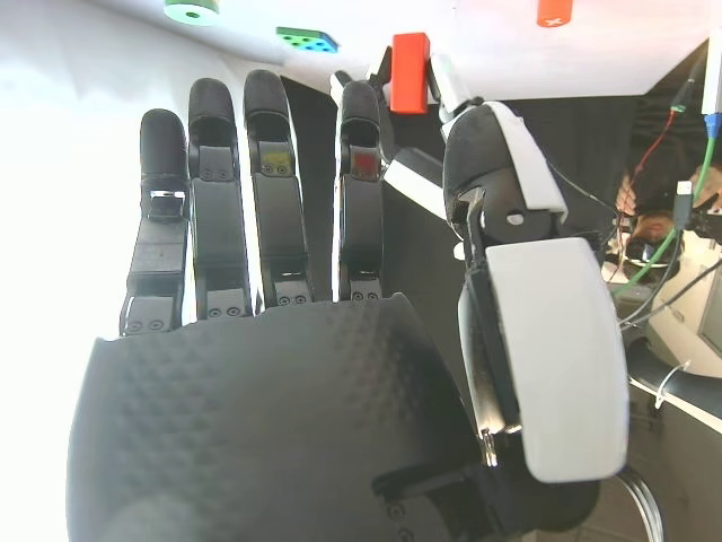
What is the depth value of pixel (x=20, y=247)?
About 342 mm.
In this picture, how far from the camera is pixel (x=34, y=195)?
About 349 mm.
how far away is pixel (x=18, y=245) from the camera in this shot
About 340 mm.
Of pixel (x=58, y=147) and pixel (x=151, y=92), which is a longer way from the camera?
Pixel (x=151, y=92).
